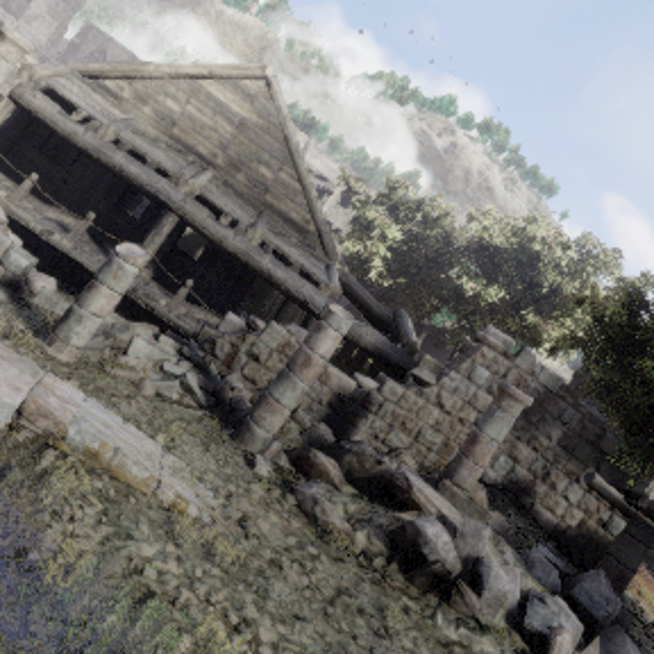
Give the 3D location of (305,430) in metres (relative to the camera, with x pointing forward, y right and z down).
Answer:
(13.82, -0.45, 1.84)

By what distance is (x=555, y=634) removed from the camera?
1040 centimetres

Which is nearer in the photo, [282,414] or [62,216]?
[282,414]

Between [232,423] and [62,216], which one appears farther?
[62,216]

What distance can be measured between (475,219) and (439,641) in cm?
2341

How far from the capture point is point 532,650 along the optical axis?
10.5m

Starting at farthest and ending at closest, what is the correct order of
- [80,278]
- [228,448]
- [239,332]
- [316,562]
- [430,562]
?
1. [80,278]
2. [239,332]
3. [228,448]
4. [430,562]
5. [316,562]

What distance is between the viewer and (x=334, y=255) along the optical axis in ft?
63.4

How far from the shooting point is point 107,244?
1804cm

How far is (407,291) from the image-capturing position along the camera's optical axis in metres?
31.8

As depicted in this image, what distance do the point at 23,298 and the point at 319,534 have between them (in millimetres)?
7404

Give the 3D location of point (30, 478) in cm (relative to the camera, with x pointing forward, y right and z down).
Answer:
(777, -319, 158)

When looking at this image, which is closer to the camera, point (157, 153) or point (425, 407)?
point (425, 407)

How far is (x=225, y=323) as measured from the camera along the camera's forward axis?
15.0 metres

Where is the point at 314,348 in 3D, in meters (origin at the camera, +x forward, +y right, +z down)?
(12.16, -0.25, 0.30)

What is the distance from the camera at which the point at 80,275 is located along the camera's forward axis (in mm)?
18030

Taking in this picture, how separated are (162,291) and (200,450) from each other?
24.6 ft

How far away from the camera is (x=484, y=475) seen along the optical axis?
16205 mm

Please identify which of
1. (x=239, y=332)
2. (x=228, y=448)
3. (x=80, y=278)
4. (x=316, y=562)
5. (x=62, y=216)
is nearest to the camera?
(x=316, y=562)

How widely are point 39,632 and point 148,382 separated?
6520 mm

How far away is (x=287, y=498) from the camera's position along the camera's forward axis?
11089 millimetres

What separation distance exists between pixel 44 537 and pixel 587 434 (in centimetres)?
1255

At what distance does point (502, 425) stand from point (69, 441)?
7.53 m
